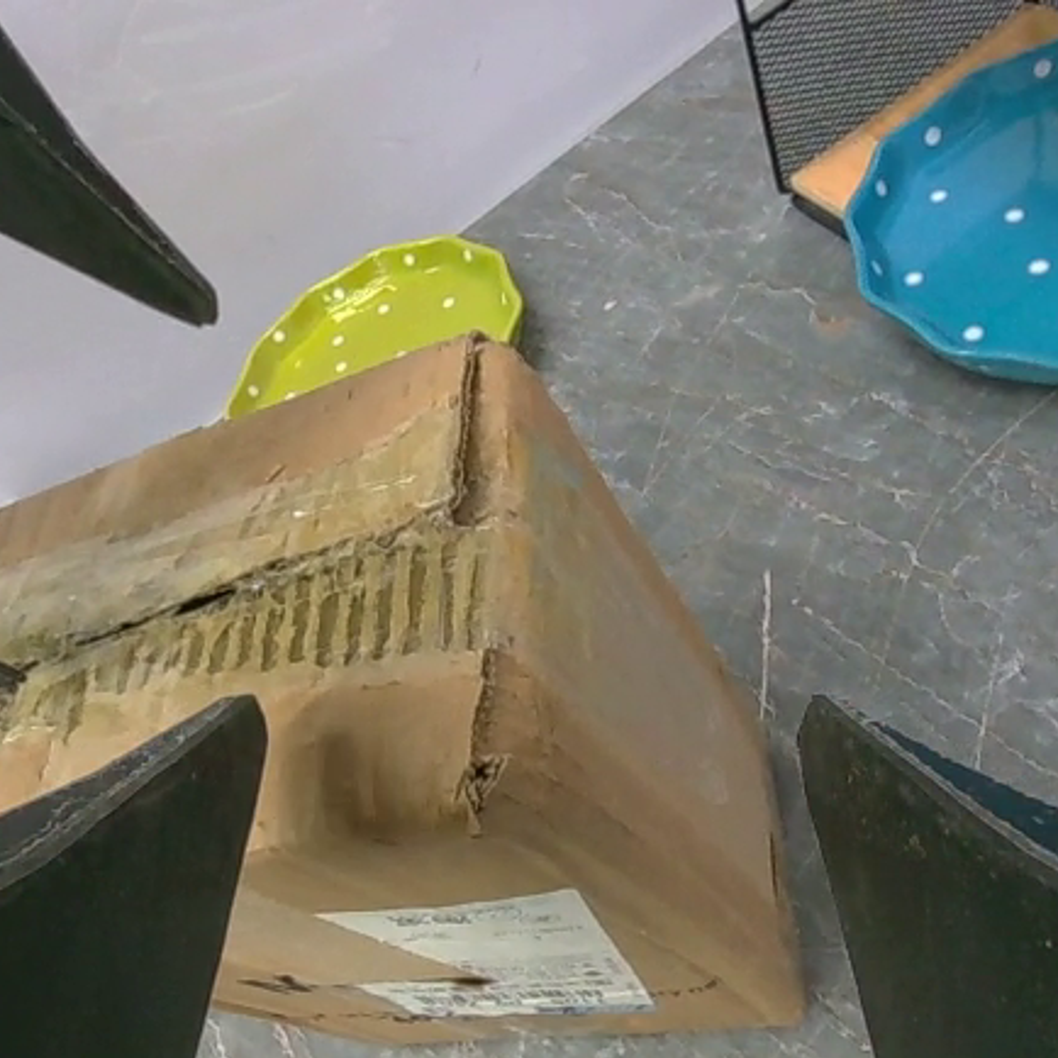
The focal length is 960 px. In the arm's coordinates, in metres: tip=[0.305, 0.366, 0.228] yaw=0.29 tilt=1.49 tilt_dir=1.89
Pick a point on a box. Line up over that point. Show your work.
Box: pixel (513, 834)
Spot straight below the gripper: (556, 748)
Offset right in the picture ~ -0.008 m
Offset up in the picture ~ -0.013 m
Picture right, in the arm's axes = (cos(yaw), sin(yaw)) = (cos(0.29), sin(0.29)) = (0.958, 0.286)
Picture up, in the arm's axes = (-sin(yaw), cos(yaw)) = (-0.286, 0.958)
Move = offset right * picture right + offset up * picture up = -0.008 * (0.958, 0.286) + (-0.013) * (-0.286, 0.958) = (-0.004, -0.015) m
Target = tip + move = (0.305, 0.366) + (-0.004, -0.015) = (0.301, 0.351) m
Distance to move = sqrt((-0.004)**2 + (-0.015)**2) = 0.016 m
Lined up before moving (within 0.02 m)? 0.016 < 0.02, so yes
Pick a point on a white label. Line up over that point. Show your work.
White label: pixel (544, 956)
Spot straight below the gripper: (556, 748)
Offset right in the picture ~ -0.035 m
Offset up in the picture ~ -0.010 m
Picture right, in the arm's axes = (cos(yaw), sin(yaw)) = (cos(0.29), sin(0.29)) = (0.958, 0.286)
Picture up, in the arm's axes = (-sin(yaw), cos(yaw)) = (-0.286, 0.958)
Move = offset right * picture right + offset up * picture up = -0.035 * (0.958, 0.286) + (-0.010) * (-0.286, 0.958) = (-0.031, -0.020) m
Target = tip + move = (0.305, 0.366) + (-0.031, -0.020) = (0.274, 0.346) m
Distance to move = sqrt((-0.031)**2 + (-0.020)**2) = 0.037 m
Lined up before moving (within 0.02 m)? 0.037 >= 0.02, so no
